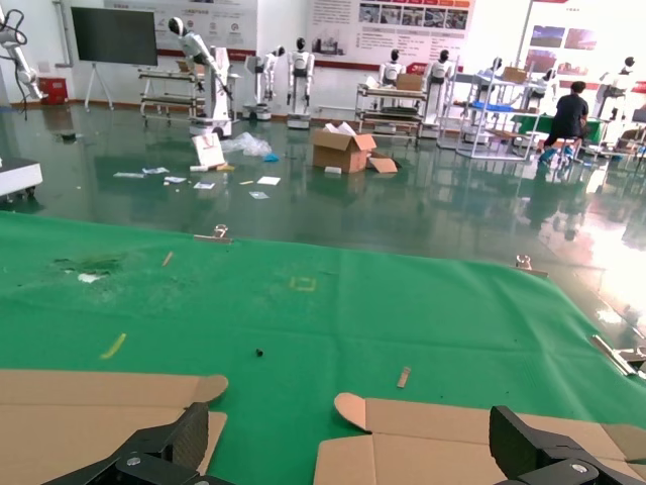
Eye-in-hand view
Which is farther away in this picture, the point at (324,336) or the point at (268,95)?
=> The point at (268,95)
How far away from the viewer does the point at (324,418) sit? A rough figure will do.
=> 0.4 m
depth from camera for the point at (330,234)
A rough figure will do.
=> 2.8 m
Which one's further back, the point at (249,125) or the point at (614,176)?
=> The point at (249,125)
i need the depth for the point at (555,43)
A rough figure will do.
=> 5.3 m
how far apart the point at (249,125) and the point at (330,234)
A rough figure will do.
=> 4.1 m
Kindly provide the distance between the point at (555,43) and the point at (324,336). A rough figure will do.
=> 6.4 m
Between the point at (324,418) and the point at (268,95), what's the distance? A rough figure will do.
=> 6.8 m
